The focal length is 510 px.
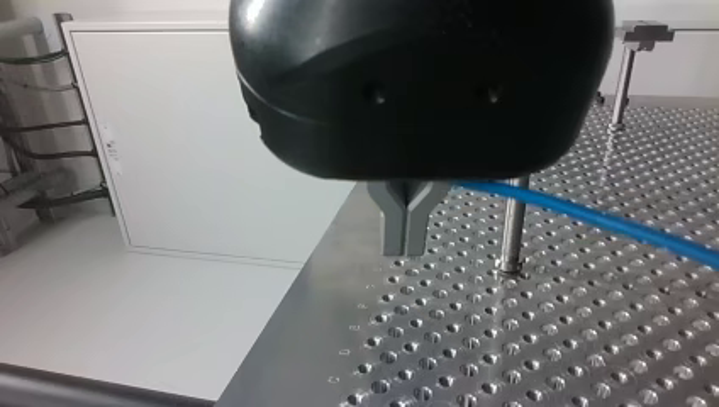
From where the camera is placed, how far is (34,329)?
1.387 metres

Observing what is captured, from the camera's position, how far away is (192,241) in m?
1.620

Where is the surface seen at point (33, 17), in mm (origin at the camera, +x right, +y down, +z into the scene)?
(-1023, -621, 1583)

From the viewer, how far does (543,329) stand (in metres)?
0.284

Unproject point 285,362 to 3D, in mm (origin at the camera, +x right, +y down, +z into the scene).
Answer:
(-40, 72, 261)

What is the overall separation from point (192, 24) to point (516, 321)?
1233mm

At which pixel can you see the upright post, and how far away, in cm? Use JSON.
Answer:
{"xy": [512, 224], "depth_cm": 31.7}

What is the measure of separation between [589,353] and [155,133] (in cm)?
141.7

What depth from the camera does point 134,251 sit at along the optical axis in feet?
5.632

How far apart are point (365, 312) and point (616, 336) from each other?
135 millimetres

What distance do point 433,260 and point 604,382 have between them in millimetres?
130

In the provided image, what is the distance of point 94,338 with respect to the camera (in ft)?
4.426

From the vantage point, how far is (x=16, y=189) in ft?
5.846

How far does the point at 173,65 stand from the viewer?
1333 millimetres

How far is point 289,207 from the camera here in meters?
1.470

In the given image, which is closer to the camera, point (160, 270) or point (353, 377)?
point (353, 377)

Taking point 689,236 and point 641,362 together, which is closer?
point 641,362

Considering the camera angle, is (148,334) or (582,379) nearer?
(582,379)
